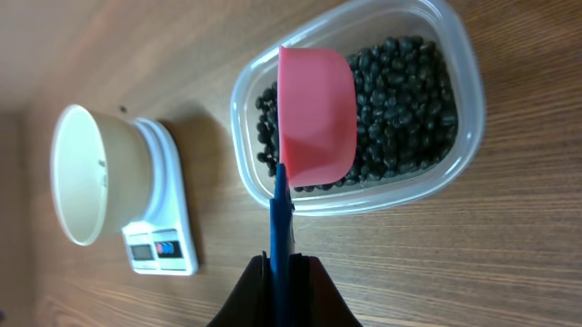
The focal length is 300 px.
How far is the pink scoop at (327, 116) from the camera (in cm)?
13.1
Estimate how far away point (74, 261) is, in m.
0.657
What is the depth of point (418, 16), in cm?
15.7
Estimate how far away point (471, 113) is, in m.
0.138
